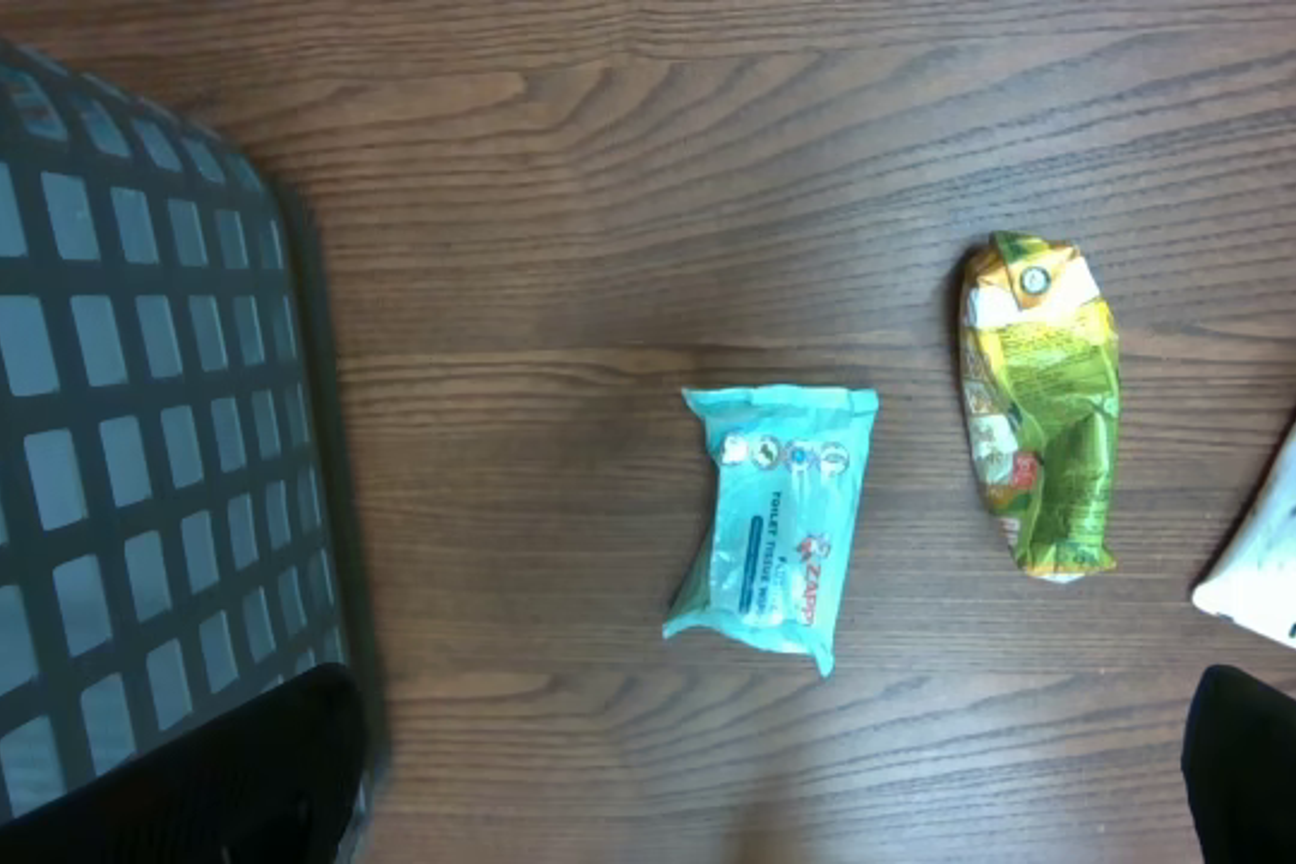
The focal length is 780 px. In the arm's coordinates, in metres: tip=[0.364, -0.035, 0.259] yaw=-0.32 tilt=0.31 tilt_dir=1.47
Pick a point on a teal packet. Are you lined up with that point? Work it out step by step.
Teal packet: at (788, 433)
Where the gripper would land: (799, 425)
Offset right in the picture ≈ -0.004 m
Offset up in the picture ≈ -0.003 m
Picture right, in the arm's axes = (cos(yaw), sin(yaw)) = (cos(-0.32), sin(-0.32)) = (0.949, -0.315)
Picture up, in the arm's axes = (-sin(yaw), cos(yaw)) = (0.315, 0.949)
Move = offset right · picture right + offset up · picture up = -0.004 · (0.949, -0.315) + (-0.003) · (0.315, 0.949) = (-0.005, -0.002) m
Goal = tip + move = (0.364, -0.035) + (-0.005, -0.002) = (0.359, -0.037) m
Distance to move = √((-0.005)² + (-0.002)²) = 0.005 m
Lined up (within 0.02 m)? 0.005 < 0.02, so yes
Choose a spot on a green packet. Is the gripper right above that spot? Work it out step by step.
Green packet: at (1038, 325)
Where the gripper would land: (799, 425)
Offset right in the picture ≈ 0.091 m
Offset up in the picture ≈ 0.045 m
Picture right, in the arm's axes = (cos(yaw), sin(yaw)) = (cos(-0.32), sin(-0.32)) = (0.949, -0.315)
Picture up, in the arm's axes = (-sin(yaw), cos(yaw)) = (0.315, 0.949)
Move = offset right · picture right + offset up · picture up = 0.091 · (0.949, -0.315) + 0.045 · (0.315, 0.949) = (0.101, 0.014) m
Goal = tip + move = (0.364, -0.035) + (0.101, 0.014) = (0.465, -0.021) m
Distance to move = √(0.101² + 0.014²) = 0.102 m
Lined up (within 0.02 m)? 0.102 ≥ 0.02, so no
